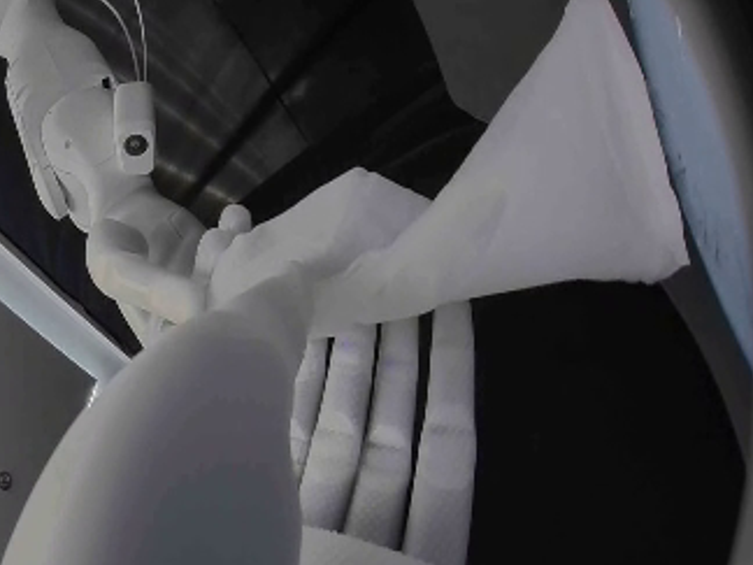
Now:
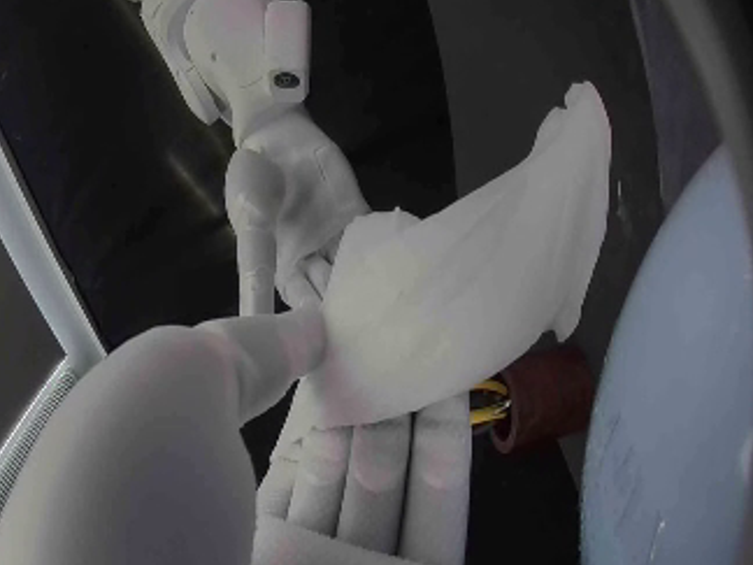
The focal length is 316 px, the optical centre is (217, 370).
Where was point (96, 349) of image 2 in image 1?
[122, 362]
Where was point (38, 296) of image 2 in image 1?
[53, 338]
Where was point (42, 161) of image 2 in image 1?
[18, 212]
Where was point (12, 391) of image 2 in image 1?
[56, 437]
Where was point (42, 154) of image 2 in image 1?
[16, 205]
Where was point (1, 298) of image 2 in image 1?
[19, 356]
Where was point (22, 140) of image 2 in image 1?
out of view
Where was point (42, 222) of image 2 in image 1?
[37, 268]
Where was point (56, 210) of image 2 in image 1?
[46, 250]
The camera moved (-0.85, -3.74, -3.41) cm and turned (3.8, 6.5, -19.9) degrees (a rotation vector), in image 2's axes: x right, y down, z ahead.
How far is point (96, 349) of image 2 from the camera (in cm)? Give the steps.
In image 1: (122, 362)
Lens distortion: small
Corrected for the turn = (122, 362) rotated by (-3.8, -6.5, 19.9) degrees = (88, 343)
Parallax in x = 88 − 96 = -8 px, too small to triangulate
Depth by eye ≈ 163.2 cm
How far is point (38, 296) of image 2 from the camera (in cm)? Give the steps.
In image 1: (53, 338)
Lens distortion: too large to triangulate
Depth by eye ≈ 134.4 cm
